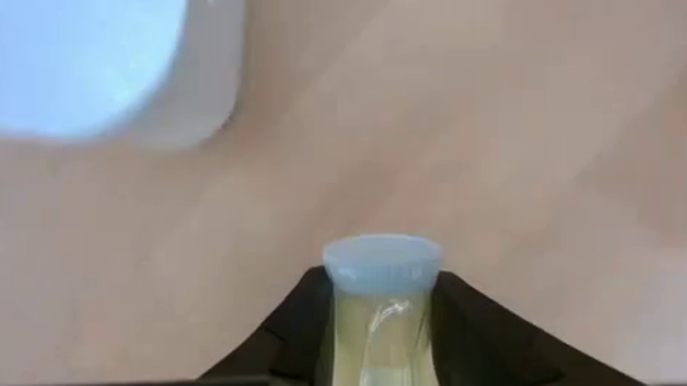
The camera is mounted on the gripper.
Query: Looking at this photo, is the yellow-green bottle @ <376, 349> farther from the camera than the spot at pixel <42, 199>?
A. No
B. Yes
Result: A
Query: What's the camera's distance to the spot at pixel <25, 151>?
A. 7in
B. 13in
C. 25in
Result: A
Query: From where this photo was taken, how far away is the spot at pixel <357, 98>?
A. 2in
B. 4in
C. 7in
D. 3in
Result: C
Query: How far would I have to move to get from the spot at pixel <42, 199> to the yellow-green bottle @ <376, 349> in a straight line?
A. 11in
B. 1in
C. 5in
D. 3in
Result: C
Query: From the spot at pixel <357, 98>, how far is the spot at pixel <569, 124>?
A. 13in
B. 3in
C. 1in
D. 6in
Result: B
Query: Find the depth of the spot at pixel <609, 199>.
A. 3in
B. 7in
Result: B
Query: What's the spatial distance between the spot at pixel <373, 134> and the spot at pixel <683, 375>?
A. 6in
B. 12in
Result: A
